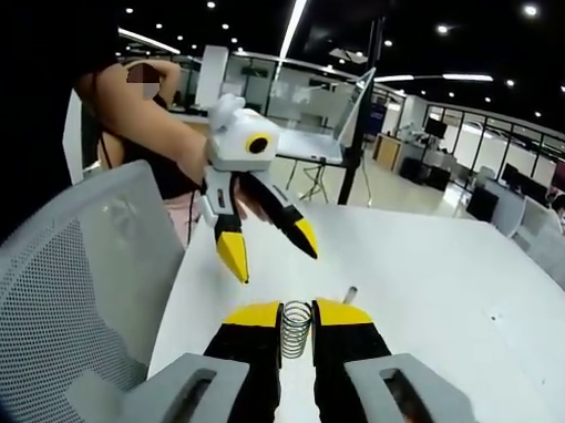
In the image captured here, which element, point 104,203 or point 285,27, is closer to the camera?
point 104,203

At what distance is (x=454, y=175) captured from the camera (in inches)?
181.87

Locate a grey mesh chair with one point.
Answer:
[59,303]

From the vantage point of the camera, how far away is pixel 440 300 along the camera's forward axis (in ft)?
1.174

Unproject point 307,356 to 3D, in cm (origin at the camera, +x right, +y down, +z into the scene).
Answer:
(2.9, 17.8, 24.9)

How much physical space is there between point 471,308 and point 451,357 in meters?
0.161

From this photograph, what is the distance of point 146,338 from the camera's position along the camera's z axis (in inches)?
9.08

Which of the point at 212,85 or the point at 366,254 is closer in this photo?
the point at 366,254

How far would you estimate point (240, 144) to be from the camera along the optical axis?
0.758 feet

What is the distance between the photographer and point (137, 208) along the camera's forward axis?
0.928ft

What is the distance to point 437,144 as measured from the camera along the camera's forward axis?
4.316m

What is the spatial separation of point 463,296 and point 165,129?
624 mm

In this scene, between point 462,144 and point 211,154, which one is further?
point 462,144

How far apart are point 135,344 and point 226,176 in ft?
0.775

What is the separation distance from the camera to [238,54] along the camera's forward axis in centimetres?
482.4

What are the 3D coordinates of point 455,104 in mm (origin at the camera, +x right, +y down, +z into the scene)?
(4559, -2756, 4460)

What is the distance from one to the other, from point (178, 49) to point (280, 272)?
6334 millimetres

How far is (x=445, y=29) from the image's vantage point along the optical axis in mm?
2108
